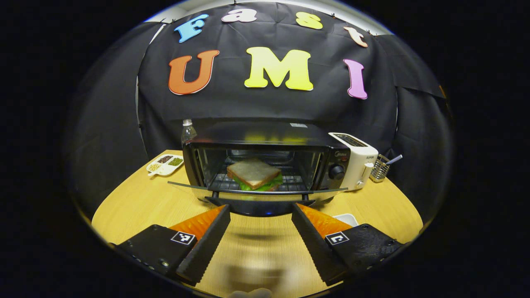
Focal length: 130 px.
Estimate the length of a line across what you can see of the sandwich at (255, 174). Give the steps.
Physical size: about 13.8 cm
Endpoints: (227, 174), (281, 174)
Size in pixels = 281 - 227 = 54 px
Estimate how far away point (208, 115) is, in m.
0.585
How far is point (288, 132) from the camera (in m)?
0.295
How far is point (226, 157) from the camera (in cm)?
43.0
